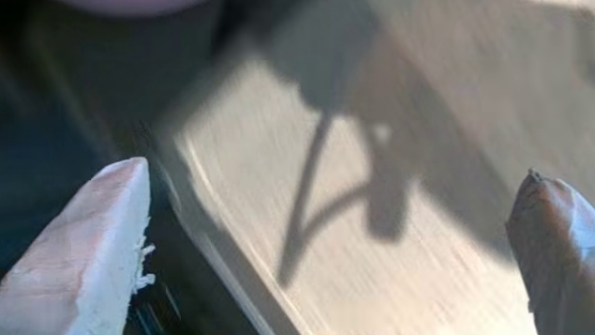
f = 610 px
Quick one: depth of pixel (386, 111) (inches)? Roughly is fine. Answer: approximately 11 inches
What's the z-distance of pixel (418, 116) from the camera (inches)? Roughly is fine. Answer: approximately 10 inches
Looking at this photo, what's the depth of pixel (438, 75) (inches)? Roughly is fine. Answer: approximately 10 inches
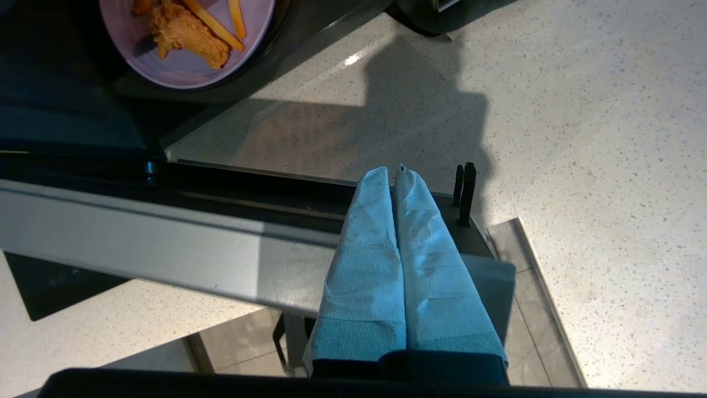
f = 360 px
Quick one: depth of pixel (254, 285) (inches)? Roughly is fine. Answer: approximately 5 inches
What's the z-distance of pixel (602, 56) from the camera (inches)? Roughly is fine. Answer: approximately 13 inches
Looking at this photo, what's the depth of pixel (580, 115) (inches)? Roughly is fine. Answer: approximately 14 inches
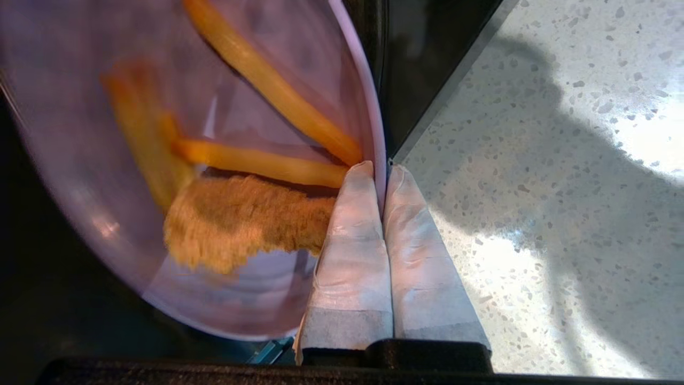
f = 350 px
Quick one: depth of pixel (634, 126) (inches)? Roughly is fine. Answer: approximately 5 inches
What's the z-distance of the fries near (267, 161) from the camera (inches)? Roughly is fine. Answer: approximately 7 inches
Looking at this photo, what's the depth of pixel (47, 82) (inches)? Roughly is fine. Answer: approximately 7 inches
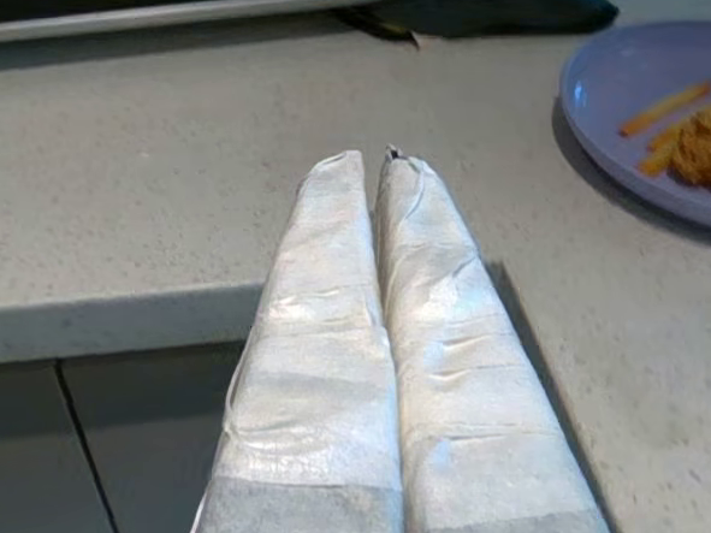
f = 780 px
Quick one: depth of pixel (581, 271) (inches)? Roughly is fine. Answer: approximately 14 inches
What's the z-distance of pixel (163, 337) from the camera (inches)? Roughly is fine. Answer: approximately 14 inches
Looking at this photo, what's the depth of pixel (449, 6) (inches)? Roughly is fine. Answer: approximately 21 inches
